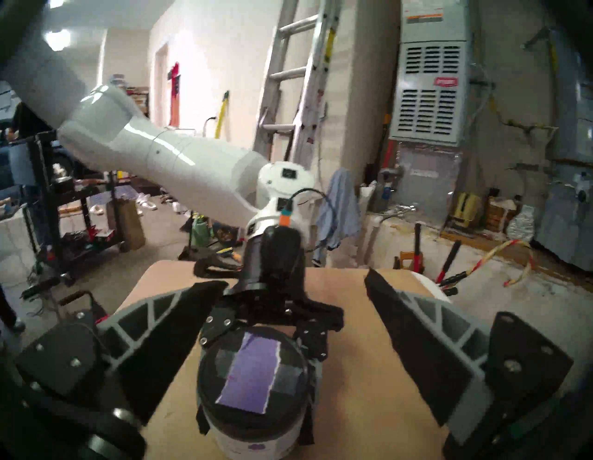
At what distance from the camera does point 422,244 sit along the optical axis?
1.122 meters

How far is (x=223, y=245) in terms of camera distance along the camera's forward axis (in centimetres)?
205.4

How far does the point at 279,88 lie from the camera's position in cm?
141.2

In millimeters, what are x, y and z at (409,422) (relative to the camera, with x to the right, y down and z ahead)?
(104, 177, 164)

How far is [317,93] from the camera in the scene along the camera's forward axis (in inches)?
44.32

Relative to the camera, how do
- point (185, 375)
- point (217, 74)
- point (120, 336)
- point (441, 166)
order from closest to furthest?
point (120, 336)
point (185, 375)
point (441, 166)
point (217, 74)

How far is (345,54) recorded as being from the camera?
3.979 feet

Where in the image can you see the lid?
(253,379)

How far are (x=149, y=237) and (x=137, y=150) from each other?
7.345 feet

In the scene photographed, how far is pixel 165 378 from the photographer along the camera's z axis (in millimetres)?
69

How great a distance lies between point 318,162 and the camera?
4.956 feet

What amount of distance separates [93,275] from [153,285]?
178.7 cm

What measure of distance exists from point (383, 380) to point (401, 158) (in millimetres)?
1364

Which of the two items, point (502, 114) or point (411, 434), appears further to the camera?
point (502, 114)

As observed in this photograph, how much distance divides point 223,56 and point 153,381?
2797mm

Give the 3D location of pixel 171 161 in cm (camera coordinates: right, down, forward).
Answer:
(-16.6, -8.6, 29.4)

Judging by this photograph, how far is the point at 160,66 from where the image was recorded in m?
3.300

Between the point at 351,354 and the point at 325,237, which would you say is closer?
the point at 351,354
